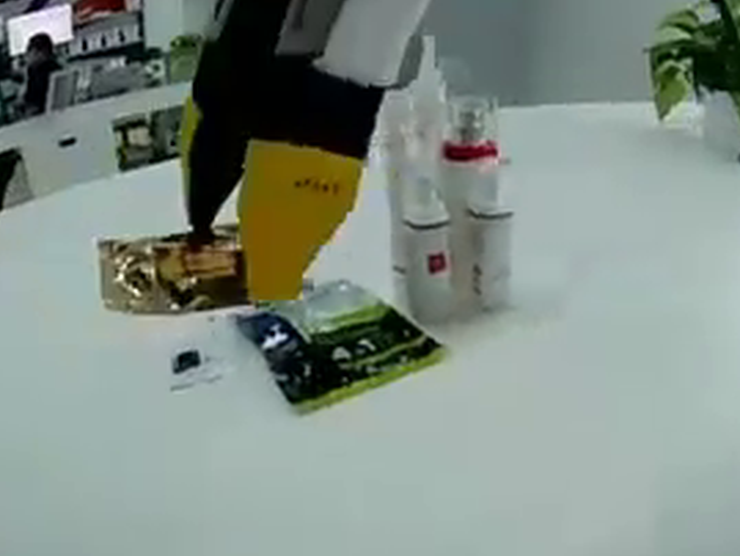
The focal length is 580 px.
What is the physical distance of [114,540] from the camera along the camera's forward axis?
26.3 cm

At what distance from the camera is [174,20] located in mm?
5528

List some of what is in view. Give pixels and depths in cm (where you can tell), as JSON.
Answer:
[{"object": "green sachet", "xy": [342, 342], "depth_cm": 42.2}, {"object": "potted plant", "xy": [738, 64]}, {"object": "gold packet", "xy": [166, 276], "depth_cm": 18.9}]

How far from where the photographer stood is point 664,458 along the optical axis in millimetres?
284

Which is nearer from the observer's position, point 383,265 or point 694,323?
point 694,323

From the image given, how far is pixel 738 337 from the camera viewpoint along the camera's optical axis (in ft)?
1.28

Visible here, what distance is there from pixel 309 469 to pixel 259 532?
5.0 cm

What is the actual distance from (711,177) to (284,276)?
89.8cm

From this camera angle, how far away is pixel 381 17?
0.409 ft

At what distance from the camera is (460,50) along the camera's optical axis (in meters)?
3.60

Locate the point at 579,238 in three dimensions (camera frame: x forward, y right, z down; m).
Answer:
(0.590, 0.220, -0.045)

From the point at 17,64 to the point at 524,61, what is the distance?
4070mm

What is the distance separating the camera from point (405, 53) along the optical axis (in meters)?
0.13

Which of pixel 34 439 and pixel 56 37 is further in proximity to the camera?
pixel 56 37

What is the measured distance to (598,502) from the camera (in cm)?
26.3

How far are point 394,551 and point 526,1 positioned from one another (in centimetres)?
340.8

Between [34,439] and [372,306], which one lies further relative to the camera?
[372,306]

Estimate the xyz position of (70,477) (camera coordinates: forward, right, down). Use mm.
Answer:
(306, -188, 114)
